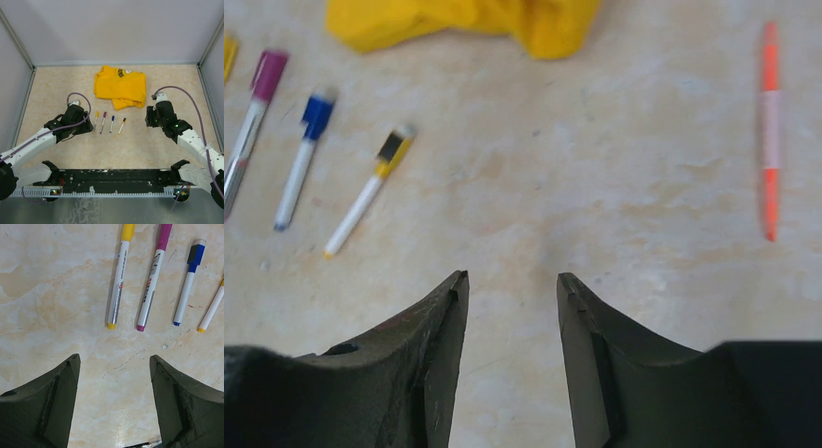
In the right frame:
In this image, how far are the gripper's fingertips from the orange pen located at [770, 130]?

19.6 centimeters

